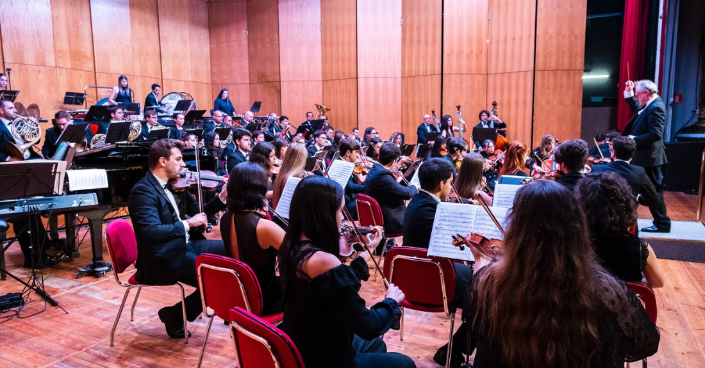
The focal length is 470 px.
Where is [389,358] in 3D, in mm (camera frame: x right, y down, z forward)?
(147, 683, 1846)

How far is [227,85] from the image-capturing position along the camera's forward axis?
13.1m

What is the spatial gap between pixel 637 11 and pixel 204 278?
1017cm

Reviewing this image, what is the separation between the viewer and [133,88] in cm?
1098

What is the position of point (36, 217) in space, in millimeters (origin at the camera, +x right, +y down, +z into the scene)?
(-2844, 300, 4234)

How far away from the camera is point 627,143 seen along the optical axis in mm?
4066

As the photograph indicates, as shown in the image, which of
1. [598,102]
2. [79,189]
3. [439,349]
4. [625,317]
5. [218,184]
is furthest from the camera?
[598,102]

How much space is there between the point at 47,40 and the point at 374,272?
28.5 feet

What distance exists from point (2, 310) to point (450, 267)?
3.42m

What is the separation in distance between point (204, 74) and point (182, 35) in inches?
45.7

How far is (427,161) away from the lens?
3.29 m

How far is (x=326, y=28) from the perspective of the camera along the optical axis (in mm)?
12094

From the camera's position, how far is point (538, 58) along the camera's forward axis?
10.6 metres

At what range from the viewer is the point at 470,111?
11.2m

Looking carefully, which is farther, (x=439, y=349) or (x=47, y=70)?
(x=47, y=70)

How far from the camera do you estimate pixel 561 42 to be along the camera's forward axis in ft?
34.0

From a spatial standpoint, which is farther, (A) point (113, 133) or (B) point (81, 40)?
(B) point (81, 40)

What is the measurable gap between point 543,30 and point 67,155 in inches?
380

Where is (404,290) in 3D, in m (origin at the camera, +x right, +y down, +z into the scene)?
(0.29, 0.60, 2.64)

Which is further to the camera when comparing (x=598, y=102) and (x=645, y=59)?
(x=598, y=102)

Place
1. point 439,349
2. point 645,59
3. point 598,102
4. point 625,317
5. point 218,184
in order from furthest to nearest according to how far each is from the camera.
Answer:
point 598,102 → point 645,59 → point 218,184 → point 439,349 → point 625,317

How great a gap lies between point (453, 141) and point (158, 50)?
8821mm

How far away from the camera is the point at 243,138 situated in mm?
5848
